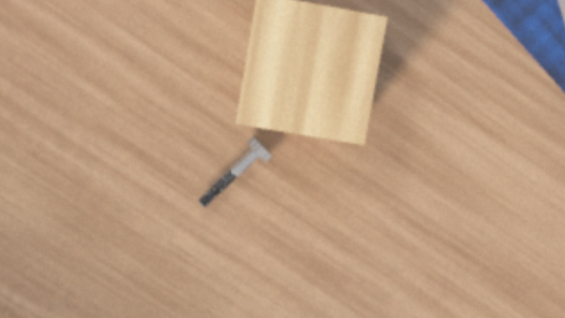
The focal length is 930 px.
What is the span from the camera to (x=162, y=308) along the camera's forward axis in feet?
1.058

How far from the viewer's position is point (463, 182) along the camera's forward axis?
31.7 cm

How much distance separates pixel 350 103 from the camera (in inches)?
10.79

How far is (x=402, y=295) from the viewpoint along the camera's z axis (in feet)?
1.058

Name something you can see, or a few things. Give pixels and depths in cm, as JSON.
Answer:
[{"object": "bolt", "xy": [237, 169], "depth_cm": 30.9}, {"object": "cube", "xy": [311, 69], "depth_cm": 27.3}]

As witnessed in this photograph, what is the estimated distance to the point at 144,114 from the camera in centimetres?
31.3

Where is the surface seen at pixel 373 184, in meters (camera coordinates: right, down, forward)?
(0.031, 0.009, 0.317)

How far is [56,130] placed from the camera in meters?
0.313

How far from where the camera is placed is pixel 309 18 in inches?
10.64

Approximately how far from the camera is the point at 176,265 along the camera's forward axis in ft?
1.051
